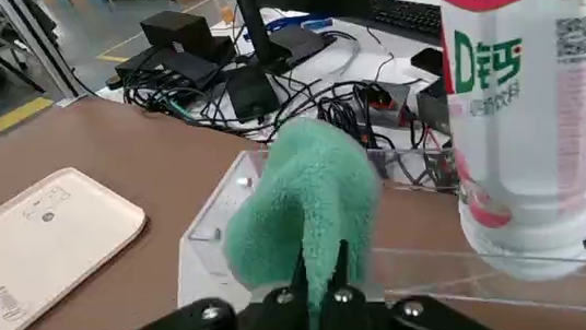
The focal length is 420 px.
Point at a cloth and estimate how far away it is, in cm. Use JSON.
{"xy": [317, 185], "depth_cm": 14.6}
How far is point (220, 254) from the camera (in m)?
0.24
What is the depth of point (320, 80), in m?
0.83
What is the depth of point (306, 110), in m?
0.75
